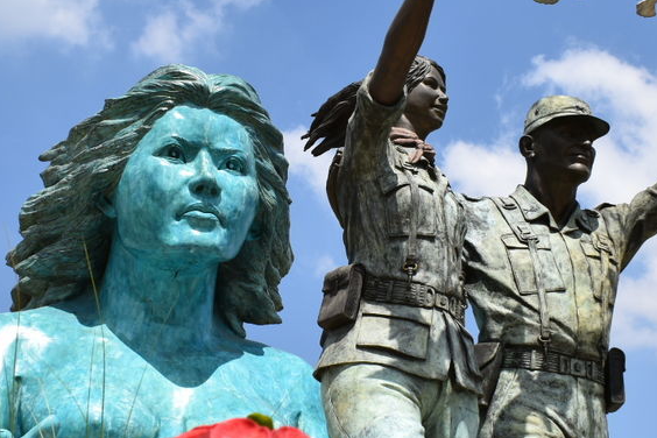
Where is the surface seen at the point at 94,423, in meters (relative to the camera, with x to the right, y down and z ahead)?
(-0.74, 0.65, 3.99)

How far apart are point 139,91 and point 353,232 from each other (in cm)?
94

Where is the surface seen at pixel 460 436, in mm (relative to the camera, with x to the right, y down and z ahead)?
(426, 701, 4109)

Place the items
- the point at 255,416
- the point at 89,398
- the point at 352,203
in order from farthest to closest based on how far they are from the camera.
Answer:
the point at 352,203 → the point at 89,398 → the point at 255,416

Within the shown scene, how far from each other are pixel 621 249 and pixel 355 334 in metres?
1.33

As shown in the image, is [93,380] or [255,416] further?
[93,380]

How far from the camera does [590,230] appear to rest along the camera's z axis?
4789 millimetres

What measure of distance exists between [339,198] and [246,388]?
723mm

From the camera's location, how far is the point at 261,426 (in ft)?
4.89

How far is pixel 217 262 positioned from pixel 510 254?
3.43 ft

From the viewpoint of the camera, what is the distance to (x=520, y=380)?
14.4 ft

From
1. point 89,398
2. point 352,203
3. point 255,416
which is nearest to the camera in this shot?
point 255,416

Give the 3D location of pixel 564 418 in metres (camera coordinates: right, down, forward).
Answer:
(0.80, 0.68, 4.34)

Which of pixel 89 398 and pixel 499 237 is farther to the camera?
pixel 499 237

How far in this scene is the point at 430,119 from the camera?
4.56 metres

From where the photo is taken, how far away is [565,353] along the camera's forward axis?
4.44m

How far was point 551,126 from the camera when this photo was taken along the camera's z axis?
4.83 m

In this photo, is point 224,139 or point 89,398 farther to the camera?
point 224,139

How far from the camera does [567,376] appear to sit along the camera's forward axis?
4.42m

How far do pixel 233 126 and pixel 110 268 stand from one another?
0.68 meters

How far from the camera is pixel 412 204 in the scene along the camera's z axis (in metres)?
4.16

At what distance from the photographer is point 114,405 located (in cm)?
404

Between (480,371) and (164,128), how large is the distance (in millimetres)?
1336
